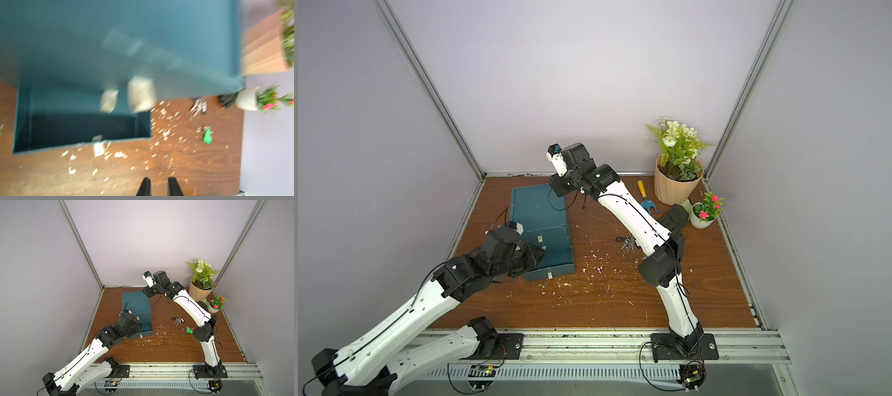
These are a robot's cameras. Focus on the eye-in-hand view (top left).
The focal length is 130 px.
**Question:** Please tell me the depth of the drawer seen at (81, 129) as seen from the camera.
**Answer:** 23.9 centimetres

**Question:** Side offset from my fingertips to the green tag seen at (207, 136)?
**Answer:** Right 18.2 centimetres

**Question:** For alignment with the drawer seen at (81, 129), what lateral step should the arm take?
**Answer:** Left 14.2 centimetres

